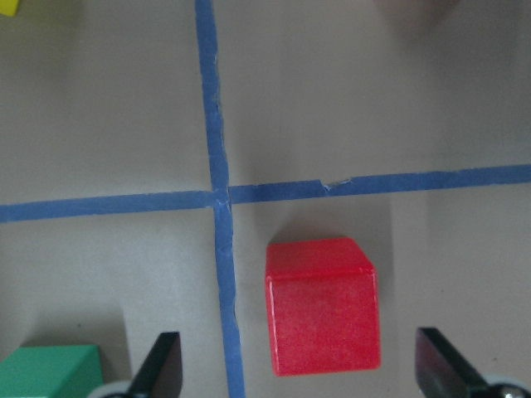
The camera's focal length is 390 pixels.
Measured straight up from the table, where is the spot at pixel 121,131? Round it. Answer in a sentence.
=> Measured up from the table, the spot at pixel 121,131 is at 0 inches.
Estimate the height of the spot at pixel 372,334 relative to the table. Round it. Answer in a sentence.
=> Measured up from the table, the spot at pixel 372,334 is at 2 inches.
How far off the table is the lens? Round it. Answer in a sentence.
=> The lens's height over the table is 8 inches.
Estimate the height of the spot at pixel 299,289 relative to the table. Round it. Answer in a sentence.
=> Measured up from the table, the spot at pixel 299,289 is at 2 inches.
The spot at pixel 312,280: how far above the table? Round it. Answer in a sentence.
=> Relative to the table, the height of the spot at pixel 312,280 is 2 inches.
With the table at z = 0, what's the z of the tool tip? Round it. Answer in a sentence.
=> The fingertips are 2 inches off the table.
